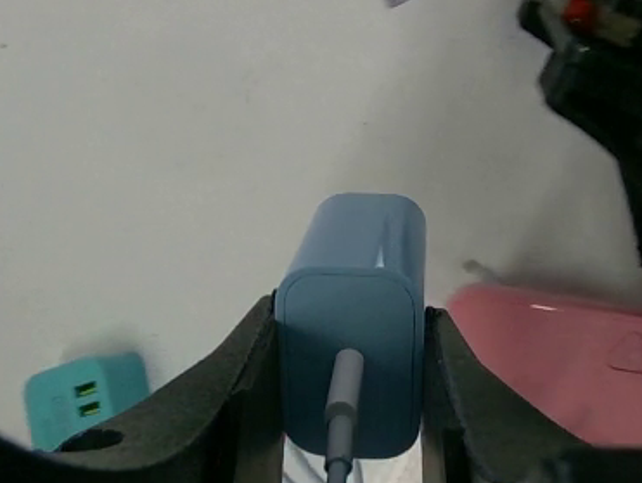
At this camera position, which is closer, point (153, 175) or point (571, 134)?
point (571, 134)

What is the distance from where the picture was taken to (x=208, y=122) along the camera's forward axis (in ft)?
1.178

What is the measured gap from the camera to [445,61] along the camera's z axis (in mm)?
314

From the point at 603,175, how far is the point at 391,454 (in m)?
0.197

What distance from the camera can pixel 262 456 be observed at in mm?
115

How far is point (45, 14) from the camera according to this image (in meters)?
0.409

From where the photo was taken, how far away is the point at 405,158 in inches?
12.46

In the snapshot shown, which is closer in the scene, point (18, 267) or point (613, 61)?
point (613, 61)

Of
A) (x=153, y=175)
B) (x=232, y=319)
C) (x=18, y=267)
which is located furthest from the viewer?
(x=18, y=267)

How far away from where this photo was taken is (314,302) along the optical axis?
0.409 ft

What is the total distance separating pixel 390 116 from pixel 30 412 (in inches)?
8.84

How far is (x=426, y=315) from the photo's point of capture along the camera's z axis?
134 millimetres

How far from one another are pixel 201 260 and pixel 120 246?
0.050 m

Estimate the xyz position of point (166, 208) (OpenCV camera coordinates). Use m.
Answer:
(-0.079, -0.017, 0.362)

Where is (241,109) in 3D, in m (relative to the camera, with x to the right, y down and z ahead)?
(-0.040, -0.067, 0.353)

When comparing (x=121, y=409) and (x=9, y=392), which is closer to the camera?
(x=121, y=409)

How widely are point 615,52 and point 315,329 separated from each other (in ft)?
0.325

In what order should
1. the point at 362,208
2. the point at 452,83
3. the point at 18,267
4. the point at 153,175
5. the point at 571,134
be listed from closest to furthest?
the point at 362,208 < the point at 571,134 < the point at 452,83 < the point at 153,175 < the point at 18,267

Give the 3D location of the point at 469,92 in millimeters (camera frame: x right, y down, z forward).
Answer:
(69, -69, 308)

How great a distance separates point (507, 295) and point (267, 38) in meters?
0.188

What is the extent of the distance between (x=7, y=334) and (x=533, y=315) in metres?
0.292

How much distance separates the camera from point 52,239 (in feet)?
1.273

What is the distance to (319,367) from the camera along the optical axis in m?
0.128
